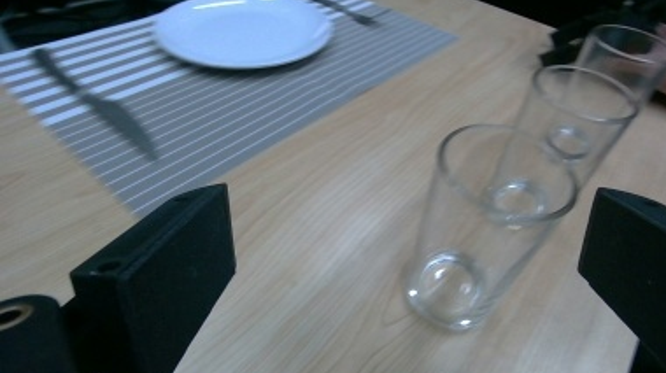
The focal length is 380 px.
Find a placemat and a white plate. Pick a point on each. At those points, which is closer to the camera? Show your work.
Placemat: pixel (214, 114), depth: about 35.5 cm
White plate: pixel (235, 28), depth: about 46.7 cm
Comparison: 35.5 < 46.7
Answer: placemat
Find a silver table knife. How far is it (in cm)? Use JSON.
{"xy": [109, 109], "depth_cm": 34.7}
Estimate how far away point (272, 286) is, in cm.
24.2
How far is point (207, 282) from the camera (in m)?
0.081
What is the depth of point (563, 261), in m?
0.275
